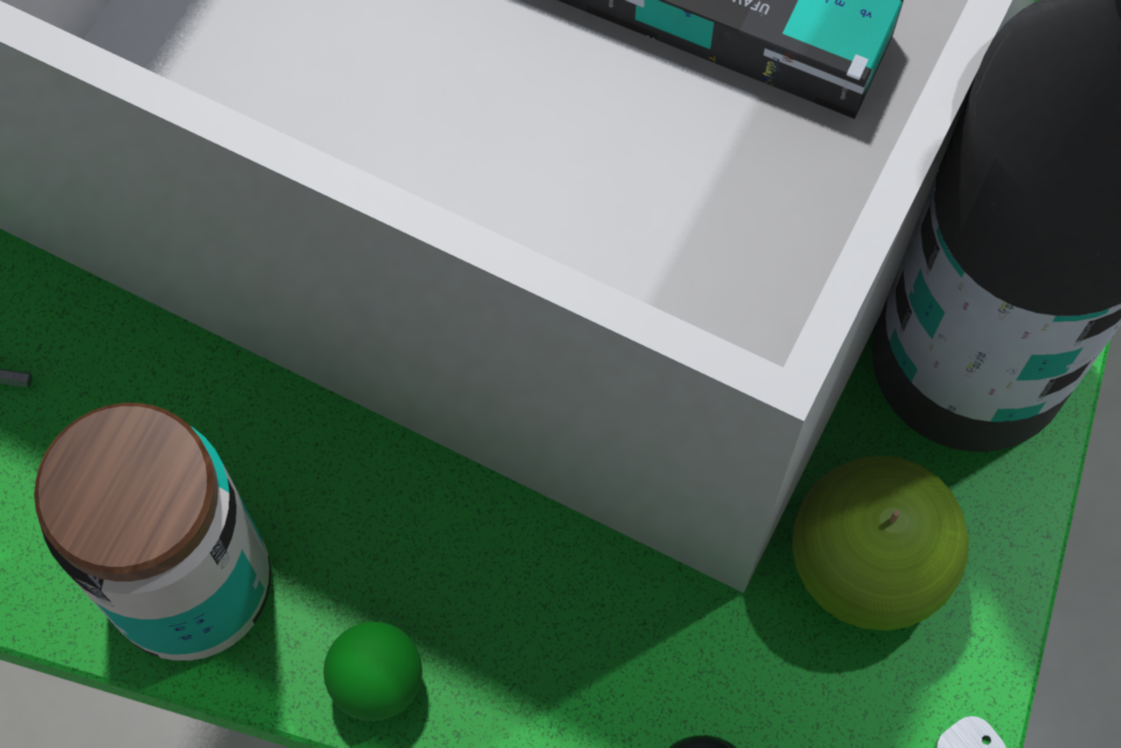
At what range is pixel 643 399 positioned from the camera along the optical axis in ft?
2.222

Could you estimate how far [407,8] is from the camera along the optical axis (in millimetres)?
924

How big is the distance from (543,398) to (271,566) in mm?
172

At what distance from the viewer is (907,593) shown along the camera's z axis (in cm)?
77.2

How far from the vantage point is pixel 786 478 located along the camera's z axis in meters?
0.706

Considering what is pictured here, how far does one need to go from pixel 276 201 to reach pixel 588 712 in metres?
0.263

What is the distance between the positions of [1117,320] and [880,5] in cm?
22.0

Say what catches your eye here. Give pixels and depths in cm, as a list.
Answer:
- jar (153, 530): 69.6 cm

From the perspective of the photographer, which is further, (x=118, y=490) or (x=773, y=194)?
(x=773, y=194)

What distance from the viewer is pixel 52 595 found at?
2.717ft

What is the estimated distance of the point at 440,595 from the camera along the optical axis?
32.61 inches

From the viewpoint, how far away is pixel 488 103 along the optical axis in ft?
2.974

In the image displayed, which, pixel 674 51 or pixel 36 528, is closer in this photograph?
pixel 36 528

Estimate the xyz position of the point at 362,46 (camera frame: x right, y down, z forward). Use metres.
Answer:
(-0.092, -0.152, 0.917)

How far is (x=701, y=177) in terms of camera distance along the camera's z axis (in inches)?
35.17

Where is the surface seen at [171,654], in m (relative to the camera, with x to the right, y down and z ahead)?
(-0.159, 0.114, 0.802)

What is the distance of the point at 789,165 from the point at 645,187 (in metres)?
0.066

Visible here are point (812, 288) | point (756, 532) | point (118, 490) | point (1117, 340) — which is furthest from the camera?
point (1117, 340)
